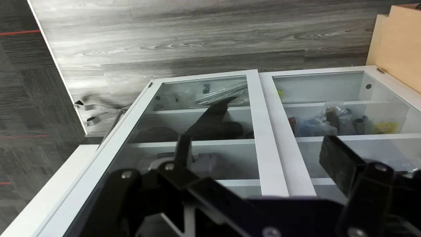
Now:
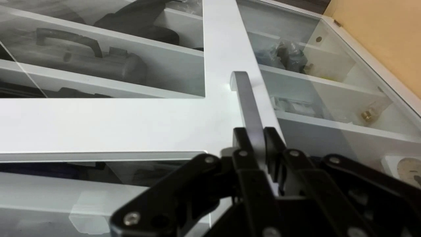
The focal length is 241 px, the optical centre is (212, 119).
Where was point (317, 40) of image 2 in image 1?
[367, 87]
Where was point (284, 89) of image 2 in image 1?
hidden
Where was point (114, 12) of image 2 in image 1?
[194, 124]
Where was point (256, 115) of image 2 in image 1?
hidden
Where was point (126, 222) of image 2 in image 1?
on the gripper
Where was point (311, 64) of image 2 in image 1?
[364, 116]
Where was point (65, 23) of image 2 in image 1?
[170, 145]
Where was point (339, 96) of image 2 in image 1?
[395, 146]
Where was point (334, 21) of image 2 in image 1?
[377, 69]
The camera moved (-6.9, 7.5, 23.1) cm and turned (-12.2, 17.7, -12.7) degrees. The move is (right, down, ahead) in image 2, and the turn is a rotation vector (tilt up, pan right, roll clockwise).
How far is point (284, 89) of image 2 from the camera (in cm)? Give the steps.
Match in image 1: hidden, so can't triangulate
Depth ~ 74.2 cm
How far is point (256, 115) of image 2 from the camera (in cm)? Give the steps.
Match in image 1: hidden, so can't triangulate
Depth ~ 18.0 cm
